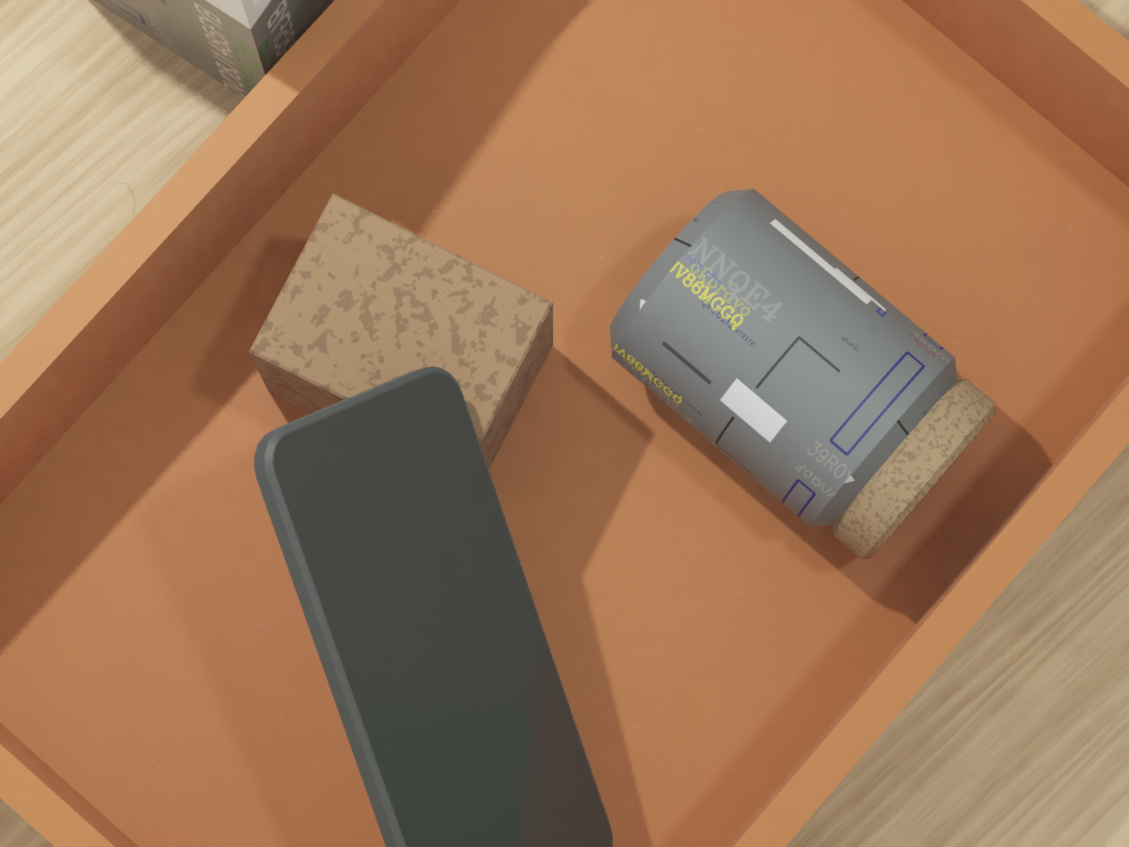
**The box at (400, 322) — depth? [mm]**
884 mm.

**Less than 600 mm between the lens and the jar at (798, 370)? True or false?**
False.

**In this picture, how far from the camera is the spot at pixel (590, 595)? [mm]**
936 mm.

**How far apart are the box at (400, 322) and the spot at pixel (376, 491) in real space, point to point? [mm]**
63 mm.

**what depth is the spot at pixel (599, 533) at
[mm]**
940 mm.

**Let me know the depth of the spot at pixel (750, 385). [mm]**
886 mm.

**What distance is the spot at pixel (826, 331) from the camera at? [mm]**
884 mm.

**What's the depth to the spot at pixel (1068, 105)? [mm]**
939 mm.

